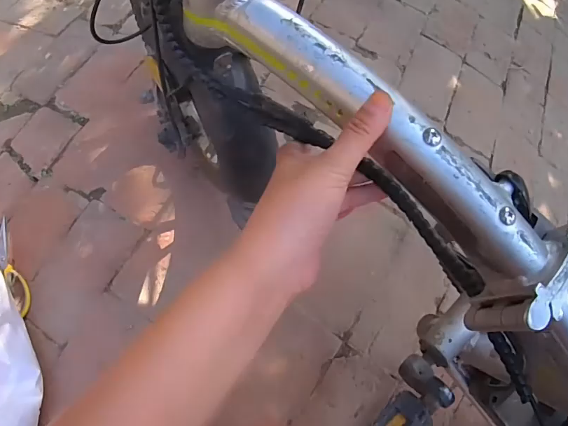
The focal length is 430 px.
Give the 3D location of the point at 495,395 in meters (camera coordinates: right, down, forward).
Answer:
(0.239, 0.185, 0.399)

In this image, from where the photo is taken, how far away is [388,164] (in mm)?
269

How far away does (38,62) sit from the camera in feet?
2.641

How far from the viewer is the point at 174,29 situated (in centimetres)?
34.4

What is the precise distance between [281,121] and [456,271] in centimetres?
18.6

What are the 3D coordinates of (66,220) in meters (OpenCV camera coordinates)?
(-0.367, 0.004, 0.665)

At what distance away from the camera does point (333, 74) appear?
260mm

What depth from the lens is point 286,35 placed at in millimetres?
265

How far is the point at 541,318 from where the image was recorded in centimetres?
21.1

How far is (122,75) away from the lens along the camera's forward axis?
79.4cm

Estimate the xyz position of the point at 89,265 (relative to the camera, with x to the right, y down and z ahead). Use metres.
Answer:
(-0.314, 0.081, 0.641)

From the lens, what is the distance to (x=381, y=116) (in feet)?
0.799

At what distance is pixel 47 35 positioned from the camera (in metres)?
0.844
